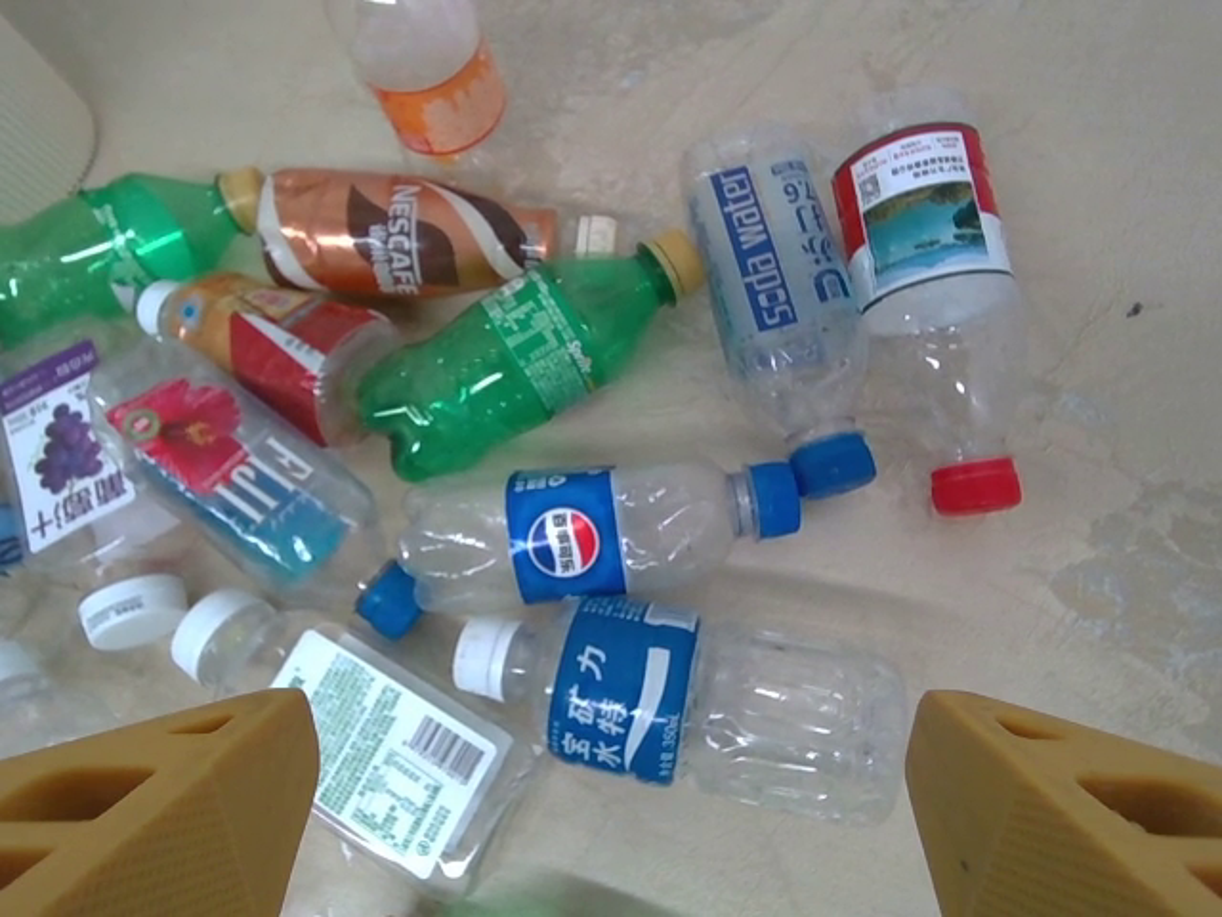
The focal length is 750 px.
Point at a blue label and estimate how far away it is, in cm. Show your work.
Position in the image: (558, 511)
Endpoints: (557, 470), (571, 595)
Size in the image = √((571 − 557)² + (595 − 470)²) = 126 px
True size ≈ 4.8 cm
Depth = focal length × true size ÷ size in the image = 750 × 4.8 ÷ 126 = 28.6 cm
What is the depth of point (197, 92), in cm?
45.8
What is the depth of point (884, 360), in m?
0.304
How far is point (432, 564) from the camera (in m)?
0.291
